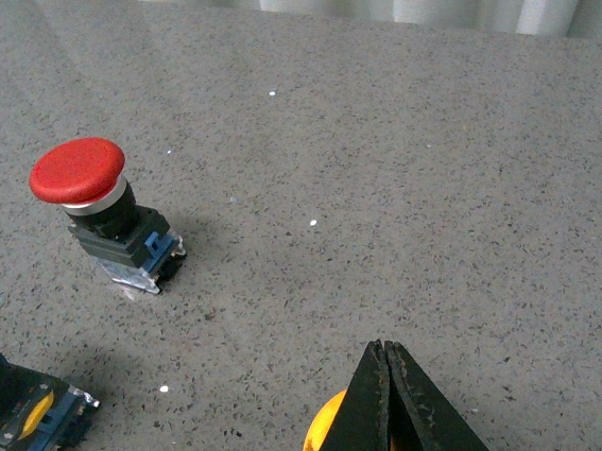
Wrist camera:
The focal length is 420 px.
Would you mind estimating how wide the red button is? Tell me briefly. Answer: My estimate is 36 millimetres.
what is distance of the red button to the camera
Tell me briefly. Answer: 173 millimetres, roughly.
